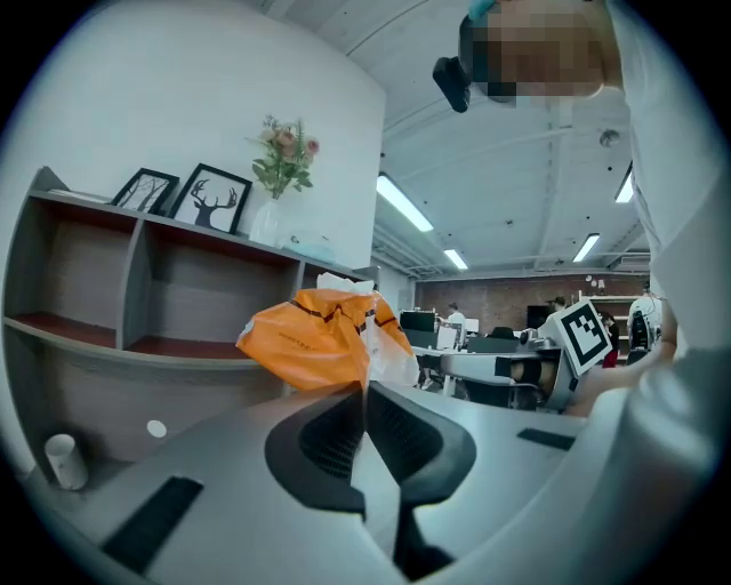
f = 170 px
Question: Camera distance of the spot at pixel [222, 394] in meters?
Answer: roughly 0.30m

Question: Calculate the distance from the spot at pixel [414, 243] to the spot at pixel [484, 223]. Answer in meters.
Answer: roughly 1.50m

Question: The spot at pixel [229, 211]: more than 0.1m from the lens or not?
Answer: yes

Question: Is the spot at pixel [460, 277] nearer the camera than the spot at pixel [258, 241], or is it the reverse?
Answer: the spot at pixel [258, 241]

Question: Which one is farther, camera-wise: the spot at pixel [496, 262] or the spot at pixel [484, 223]?
Answer: the spot at pixel [496, 262]

Question: How far into the scene is the spot at pixel [414, 243], counting from the camera in meters?
Answer: roughly 3.64m

Question: Straight-line distance, the spot at pixel [222, 394] to the spot at pixel [258, 241] in meters?
Answer: roughly 0.37m

